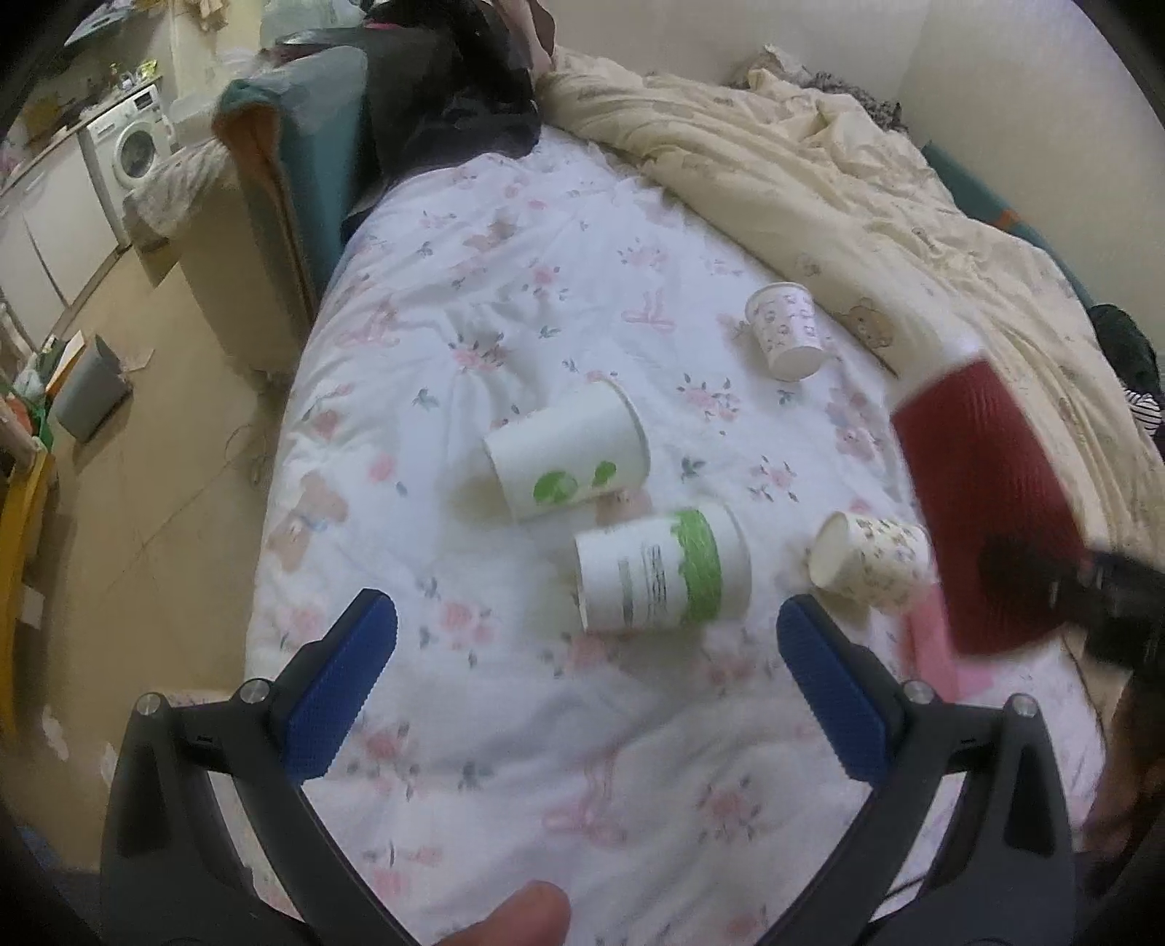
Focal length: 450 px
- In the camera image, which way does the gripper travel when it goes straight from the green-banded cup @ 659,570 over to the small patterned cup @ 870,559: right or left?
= right
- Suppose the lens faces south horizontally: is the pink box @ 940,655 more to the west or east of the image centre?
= west
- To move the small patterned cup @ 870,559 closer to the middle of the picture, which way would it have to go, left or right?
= left
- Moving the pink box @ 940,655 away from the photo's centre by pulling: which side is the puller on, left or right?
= right
